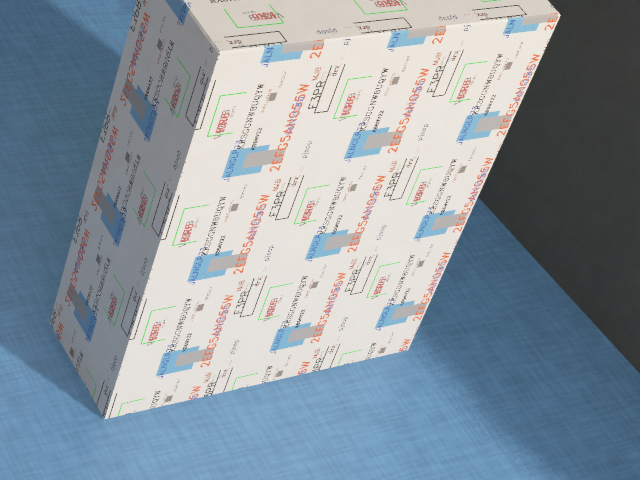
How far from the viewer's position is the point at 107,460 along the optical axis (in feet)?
2.584

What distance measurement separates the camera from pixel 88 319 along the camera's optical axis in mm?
801

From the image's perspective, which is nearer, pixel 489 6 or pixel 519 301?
pixel 489 6

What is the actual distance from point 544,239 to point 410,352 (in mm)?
115

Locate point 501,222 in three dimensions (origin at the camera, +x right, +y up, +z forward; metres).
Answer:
(0.096, 0.009, 0.984)

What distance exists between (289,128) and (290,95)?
0.060 feet

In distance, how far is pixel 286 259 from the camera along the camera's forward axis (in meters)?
0.786

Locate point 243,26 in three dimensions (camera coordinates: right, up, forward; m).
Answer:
(-0.028, 0.079, 0.690)

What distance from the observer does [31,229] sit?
878 millimetres

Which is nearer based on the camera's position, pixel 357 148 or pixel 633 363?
pixel 357 148

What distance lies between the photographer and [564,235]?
0.948 meters

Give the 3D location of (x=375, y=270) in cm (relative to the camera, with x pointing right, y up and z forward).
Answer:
(2.5, -1.4, 82.7)

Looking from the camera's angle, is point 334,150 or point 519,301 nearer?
point 334,150

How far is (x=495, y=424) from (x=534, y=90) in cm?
18.0

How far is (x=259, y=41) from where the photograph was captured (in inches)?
26.99

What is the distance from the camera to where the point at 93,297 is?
31.23 inches

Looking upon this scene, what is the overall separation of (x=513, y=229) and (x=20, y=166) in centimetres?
26.0

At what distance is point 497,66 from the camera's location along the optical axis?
76.4 centimetres

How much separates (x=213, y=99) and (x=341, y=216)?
11.4cm

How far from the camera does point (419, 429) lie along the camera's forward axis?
85.4 cm

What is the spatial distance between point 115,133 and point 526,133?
0.908 feet
